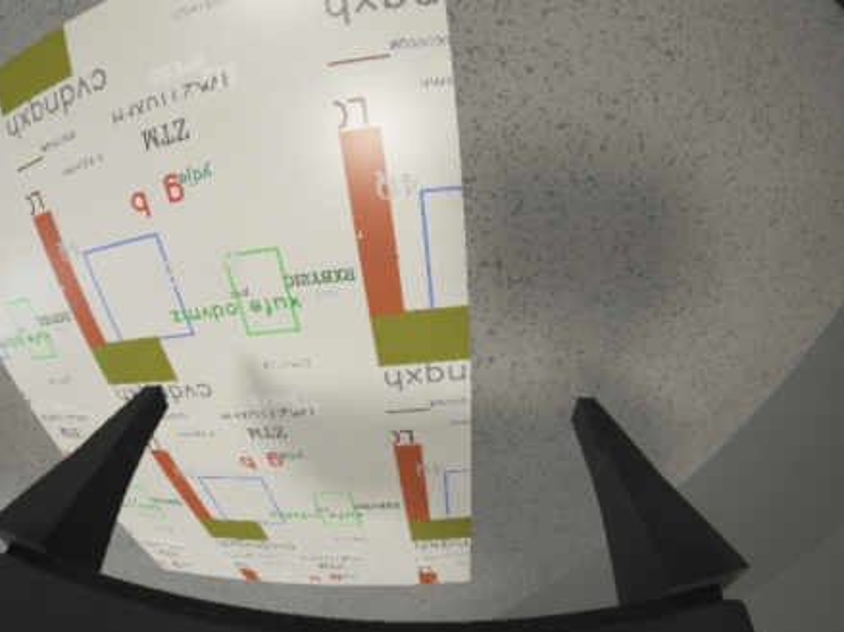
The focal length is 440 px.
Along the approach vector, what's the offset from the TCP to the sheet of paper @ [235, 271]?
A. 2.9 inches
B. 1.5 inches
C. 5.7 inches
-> B. 1.5 inches
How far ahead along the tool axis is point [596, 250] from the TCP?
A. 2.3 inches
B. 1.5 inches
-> B. 1.5 inches
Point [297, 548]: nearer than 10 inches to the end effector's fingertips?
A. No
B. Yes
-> B. Yes
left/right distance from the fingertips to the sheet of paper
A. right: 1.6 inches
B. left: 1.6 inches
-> B. left: 1.6 inches
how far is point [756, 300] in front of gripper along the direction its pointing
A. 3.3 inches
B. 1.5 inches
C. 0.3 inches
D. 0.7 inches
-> B. 1.5 inches
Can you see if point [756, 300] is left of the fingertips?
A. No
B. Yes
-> A. No
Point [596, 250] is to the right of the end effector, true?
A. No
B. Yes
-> B. Yes
